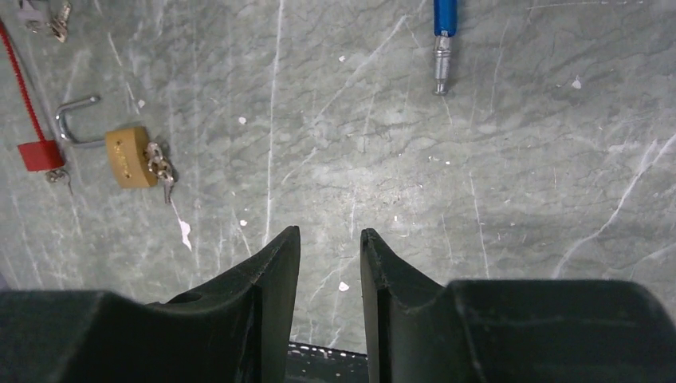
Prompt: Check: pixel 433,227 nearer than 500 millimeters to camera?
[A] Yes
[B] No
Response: A

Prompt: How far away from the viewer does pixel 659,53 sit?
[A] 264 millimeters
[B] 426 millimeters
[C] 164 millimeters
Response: C

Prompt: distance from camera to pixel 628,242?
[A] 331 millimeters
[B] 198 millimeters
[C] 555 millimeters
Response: B

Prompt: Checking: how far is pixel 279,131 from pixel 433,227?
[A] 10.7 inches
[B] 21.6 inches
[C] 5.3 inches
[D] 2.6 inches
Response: C

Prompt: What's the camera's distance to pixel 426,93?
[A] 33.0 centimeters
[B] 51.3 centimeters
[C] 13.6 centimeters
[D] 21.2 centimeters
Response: D

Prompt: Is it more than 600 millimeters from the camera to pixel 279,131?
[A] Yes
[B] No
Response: B

